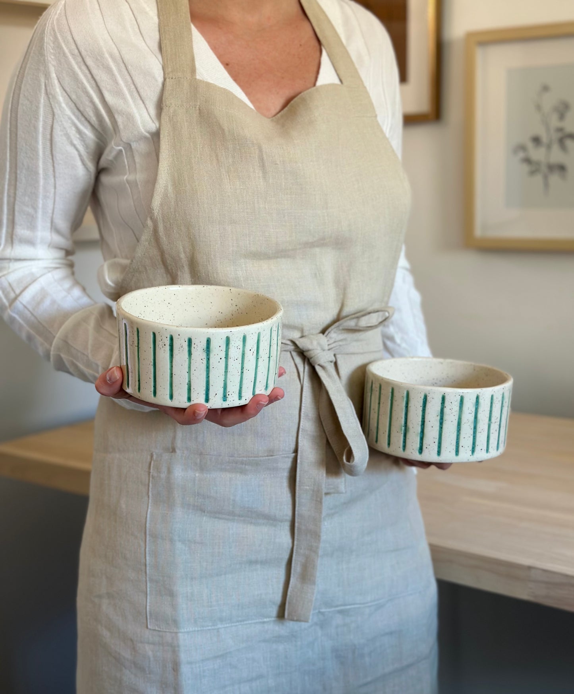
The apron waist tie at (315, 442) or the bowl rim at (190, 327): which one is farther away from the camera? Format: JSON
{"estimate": "apron waist tie"}

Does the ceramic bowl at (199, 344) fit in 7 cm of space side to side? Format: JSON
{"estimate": false}

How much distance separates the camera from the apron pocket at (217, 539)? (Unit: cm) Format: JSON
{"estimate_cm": 119.7}

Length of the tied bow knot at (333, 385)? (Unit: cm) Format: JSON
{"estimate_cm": 16.3}

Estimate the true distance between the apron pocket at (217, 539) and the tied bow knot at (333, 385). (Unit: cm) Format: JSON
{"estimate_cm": 20.3}

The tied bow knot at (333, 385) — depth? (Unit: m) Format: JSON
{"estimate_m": 1.208}

